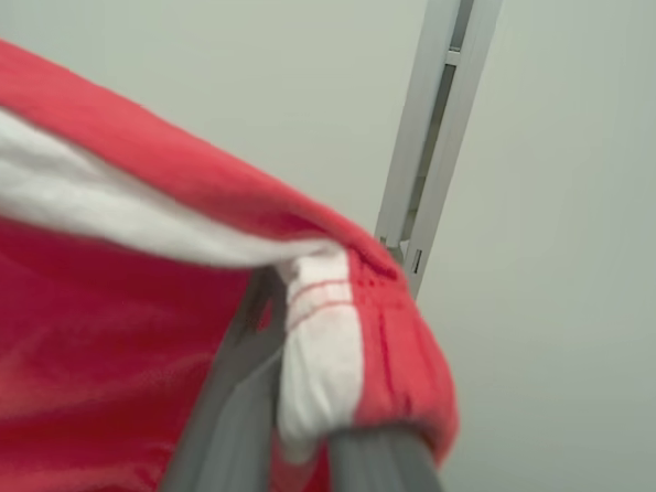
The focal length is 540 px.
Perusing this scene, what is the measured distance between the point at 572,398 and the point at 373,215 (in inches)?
13.41

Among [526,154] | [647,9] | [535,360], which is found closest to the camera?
[647,9]

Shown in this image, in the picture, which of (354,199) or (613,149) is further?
(354,199)

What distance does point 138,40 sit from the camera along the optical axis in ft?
2.837

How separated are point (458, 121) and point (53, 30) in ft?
2.455

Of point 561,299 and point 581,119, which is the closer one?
point 581,119

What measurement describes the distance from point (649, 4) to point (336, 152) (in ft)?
1.294

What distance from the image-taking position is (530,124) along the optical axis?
65.9 cm

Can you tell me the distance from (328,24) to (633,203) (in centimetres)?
43.5

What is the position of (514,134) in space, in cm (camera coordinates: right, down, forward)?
(22.4, -13.6, 66.9)

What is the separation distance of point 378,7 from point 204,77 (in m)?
0.295

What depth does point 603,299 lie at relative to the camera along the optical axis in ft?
2.213

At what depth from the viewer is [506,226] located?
0.701 meters

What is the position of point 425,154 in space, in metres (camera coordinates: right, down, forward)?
(0.128, -0.121, 0.729)

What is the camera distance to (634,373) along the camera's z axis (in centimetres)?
68.1

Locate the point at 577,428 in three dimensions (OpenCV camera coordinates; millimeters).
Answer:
(314, 230, 725)

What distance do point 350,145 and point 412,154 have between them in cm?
8.9

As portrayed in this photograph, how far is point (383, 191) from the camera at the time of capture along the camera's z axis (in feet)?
2.472

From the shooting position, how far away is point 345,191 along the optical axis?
0.775m

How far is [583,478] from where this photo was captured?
73.8cm

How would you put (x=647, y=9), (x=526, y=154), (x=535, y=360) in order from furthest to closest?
(x=535, y=360) → (x=526, y=154) → (x=647, y=9)

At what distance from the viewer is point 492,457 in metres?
0.784
